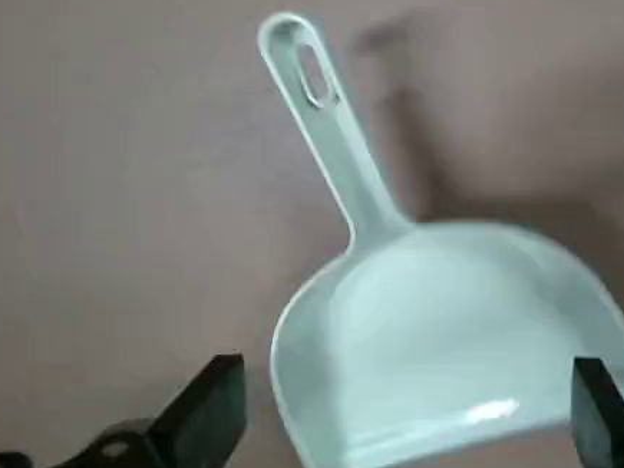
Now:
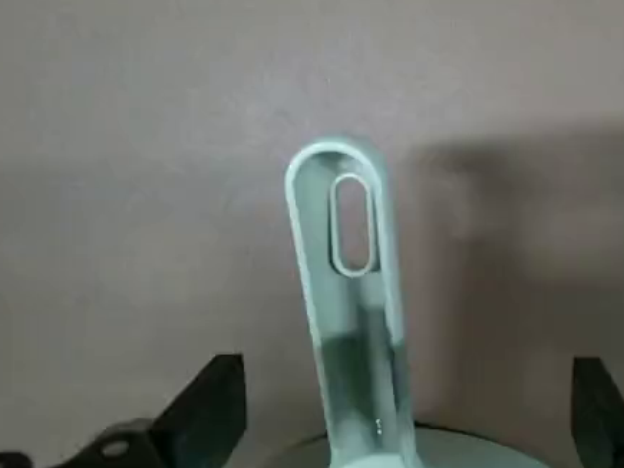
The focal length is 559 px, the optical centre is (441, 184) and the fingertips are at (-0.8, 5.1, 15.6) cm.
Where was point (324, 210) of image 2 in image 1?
[292, 64]
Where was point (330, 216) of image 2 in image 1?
[297, 70]
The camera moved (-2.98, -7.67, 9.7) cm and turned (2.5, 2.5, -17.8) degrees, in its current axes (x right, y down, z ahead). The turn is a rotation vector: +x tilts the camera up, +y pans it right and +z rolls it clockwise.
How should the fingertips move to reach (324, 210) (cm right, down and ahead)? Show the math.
Match in image 1: (292, 64)
Lens distortion: small
Without the rotation = (292, 64) rotated by (-2.5, -2.5, 17.8) degrees = (308, 44)
Shift in y = 44 - 210 = -166 px
Pixels from centre = 44 - 184 = -140 px
Depth = (focal length * move down - pixels from centre * move ahead) / shift = (559 * (-7.67) - (-140) * 9.7) / (-166) = (-4287.53 - (-1358)) / (-166) = -2929.53 / (-166) = 17.6 cm
Right of the camera = (x - centre x) * depth / focal length = (324 - 441) * 17.6 / 559 = -3.7 cm
Down from the camera = (y - centre y) * depth / focal length = (210 - 184) * 17.6 / 559 = 0.8 cm
Offset = (right, down, depth) - fingertips = (-3.7, 0.8, 17.6) - (-0.8, 5.1, 15.6) = (-2.9, -4.3, 2.0) cm
Between the fingers? no
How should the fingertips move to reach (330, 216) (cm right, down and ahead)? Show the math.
Match in image 1: (297, 70)
Lens distortion: small
Without the rotation = (297, 70) rotated by (-2.5, -2.5, 17.8) degrees = (311, 52)
Shift in y = 52 - 216 = -164 px
Pixels from centre = 52 - 184 = -132 px
Depth = (focal length * move down - pixels from centre * move ahead) / shift = (559 * (-7.67) - (-132) * 9.7) / (-164) = (-4287.53 - (-1280.4)) / (-164) = -3007.13 / (-164) = 18.3 cm
Right of the camera = (x - centre x) * depth / focal length = (330 - 441) * 18.3 / 559 = -3.6 cm
Down from the camera = (y - centre y) * depth / focal length = (216 - 184) * 18.3 / 559 = 1.0 cm
Offset = (right, down, depth) - fingertips = (-3.6, 1.0, 18.3) - (-0.8, 5.1, 15.6) = (-2.8, -4.1, 2.7) cm
Between the fingers? no
